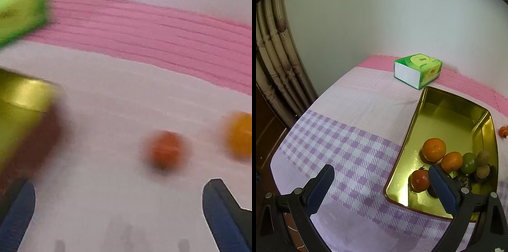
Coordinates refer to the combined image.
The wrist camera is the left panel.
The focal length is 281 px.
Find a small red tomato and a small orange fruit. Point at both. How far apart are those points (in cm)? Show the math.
Small red tomato: at (164, 148), depth ≈ 20.1 cm
Small orange fruit: at (244, 135), depth ≈ 20.1 cm
Gap in the image plane ≈ 6.5 cm
Depth gap = 20.1 - 20.1 = 0.0 cm
Straight-line distance = √(gap in the image plane² + depth gap²) = √(6.5² + 0.0²) = 6.5 cm
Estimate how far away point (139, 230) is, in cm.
18.1
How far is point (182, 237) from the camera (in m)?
0.17
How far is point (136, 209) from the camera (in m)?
0.19
